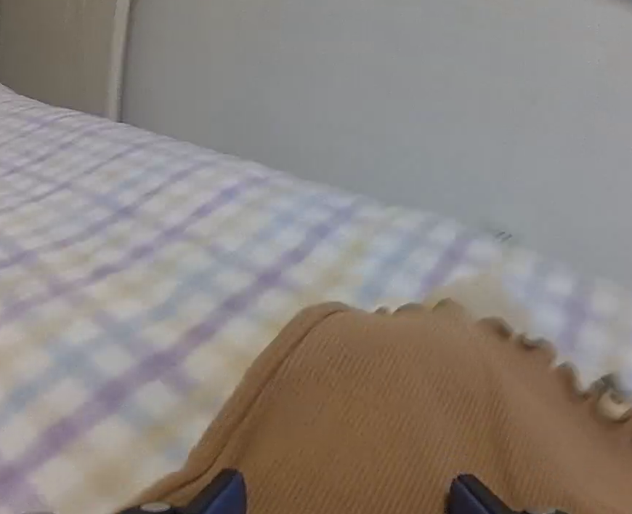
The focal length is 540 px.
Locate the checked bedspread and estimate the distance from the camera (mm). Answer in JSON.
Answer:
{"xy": [25, 251], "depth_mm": 386}

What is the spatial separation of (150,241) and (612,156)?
0.921 meters

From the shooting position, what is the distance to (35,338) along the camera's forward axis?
0.957ft

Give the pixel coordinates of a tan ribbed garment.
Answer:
[388, 411]

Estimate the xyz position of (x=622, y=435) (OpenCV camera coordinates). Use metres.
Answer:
(0.137, 0.075, 0.205)

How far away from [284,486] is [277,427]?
0.82 inches

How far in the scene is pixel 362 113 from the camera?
4.030 feet

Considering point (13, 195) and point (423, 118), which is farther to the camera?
point (423, 118)

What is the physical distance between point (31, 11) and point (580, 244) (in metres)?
1.825

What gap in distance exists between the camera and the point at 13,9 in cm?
162.6

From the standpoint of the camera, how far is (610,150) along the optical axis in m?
0.961

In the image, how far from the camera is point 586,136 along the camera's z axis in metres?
0.981

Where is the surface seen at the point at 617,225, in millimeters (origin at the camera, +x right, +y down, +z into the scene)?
(608, -87, 988)

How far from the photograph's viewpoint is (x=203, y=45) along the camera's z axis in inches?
54.28

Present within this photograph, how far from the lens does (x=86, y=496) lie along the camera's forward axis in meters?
0.205

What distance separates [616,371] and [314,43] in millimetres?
1127

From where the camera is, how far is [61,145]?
0.628 meters

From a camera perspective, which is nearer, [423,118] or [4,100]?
[4,100]

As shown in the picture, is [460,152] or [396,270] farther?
[460,152]
